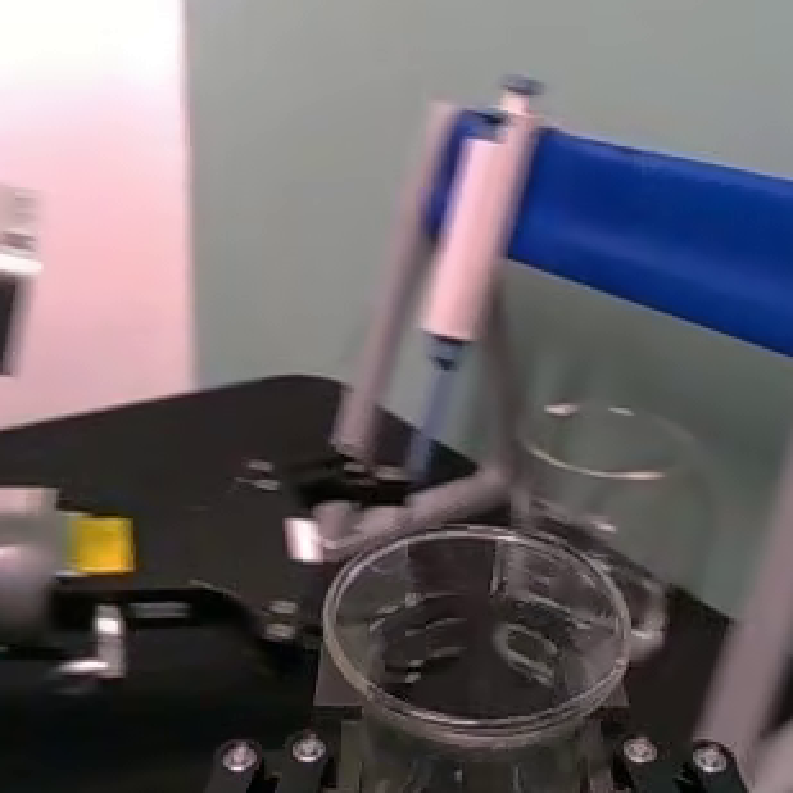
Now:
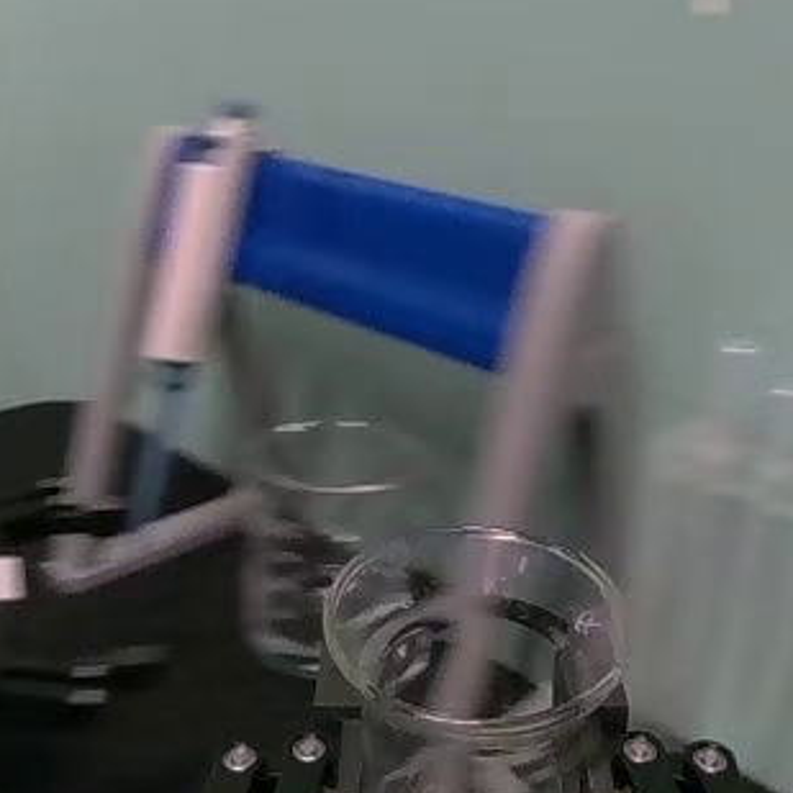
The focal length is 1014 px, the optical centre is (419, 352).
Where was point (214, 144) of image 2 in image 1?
[499, 121]
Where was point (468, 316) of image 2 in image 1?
[784, 301]
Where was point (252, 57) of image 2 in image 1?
[520, 36]
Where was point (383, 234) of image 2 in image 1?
[681, 214]
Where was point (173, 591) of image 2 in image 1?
hidden
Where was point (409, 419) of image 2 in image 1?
[671, 407]
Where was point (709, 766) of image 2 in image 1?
on the gripper
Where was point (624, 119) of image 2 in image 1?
out of view
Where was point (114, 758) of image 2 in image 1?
hidden
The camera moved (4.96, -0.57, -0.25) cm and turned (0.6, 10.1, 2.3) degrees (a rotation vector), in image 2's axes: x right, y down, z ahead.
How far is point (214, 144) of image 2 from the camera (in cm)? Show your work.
Same point in image 1: (499, 121)
Lens distortion: small
Without the rotation = (499, 121) rotated by (-0.6, -10.1, -2.3) degrees = (311, 132)
Disparity in x = 311 - 214 = 97 px
Pixels from centre = 311 - 419 = -108 px
Depth = (focal length * move right - pixels from centre * move ahead) / disparity = (1014 * 4.96 - (-108) * (-0.25)) / 97 = (5029.44 - 27) / 97 = 5002.44 / 97 = 51.6 cm
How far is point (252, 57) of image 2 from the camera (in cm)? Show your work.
Same point in image 1: (520, 36)
Lens distortion: small
Without the rotation = (520, 36) rotated by (-0.6, -10.1, -2.3) degrees = (328, 48)
Disparity in x = 328 - 252 = 76 px
Pixels from centre = 328 - 419 = -91 px
Depth = (focal length * move right - pixels from centre * move ahead) / disparity = (1014 * 4.96 - (-91) * (-0.25)) / 76 = (5029.44 - 22.75) / 76 = 5006.69 / 76 = 65.9 cm
